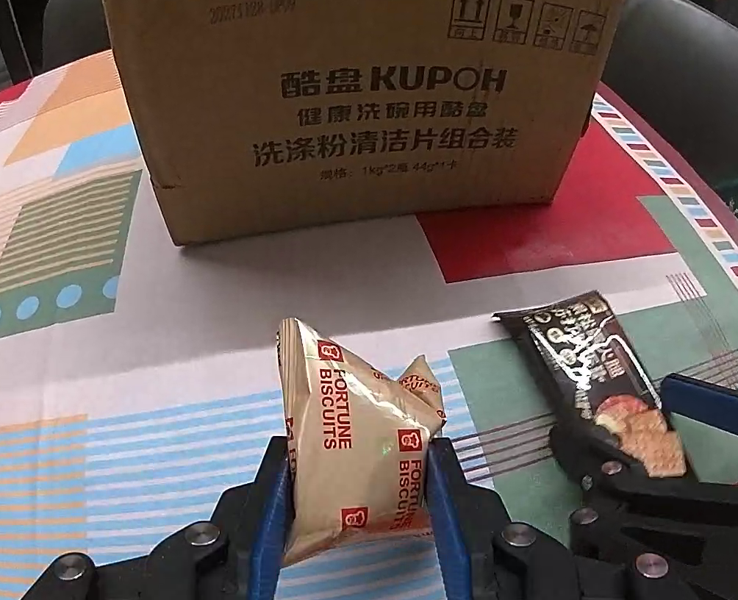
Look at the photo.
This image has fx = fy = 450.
[INFO] pixel (156, 379) depth estimate: 7.3in
[INFO] range delta pixel (614, 215) minus pixel (192, 315): 2.5in
[INFO] less depth (pixel (348, 252) vs pixel (643, 595)): pixel (643, 595)
[INFO] more distant of pixel (120, 181) / pixel (96, 265): pixel (120, 181)
[INFO] dist pixel (120, 181) to pixel (96, 265): 3.2in
